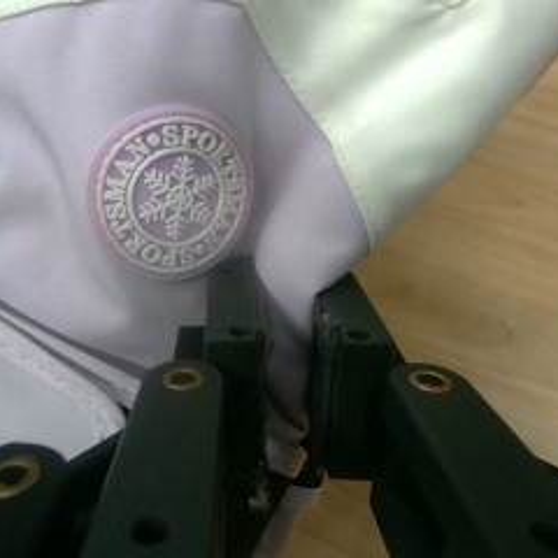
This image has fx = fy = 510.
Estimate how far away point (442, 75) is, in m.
0.084
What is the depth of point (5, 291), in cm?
9.2
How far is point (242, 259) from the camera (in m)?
0.102
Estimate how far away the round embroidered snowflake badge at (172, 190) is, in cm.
9.2
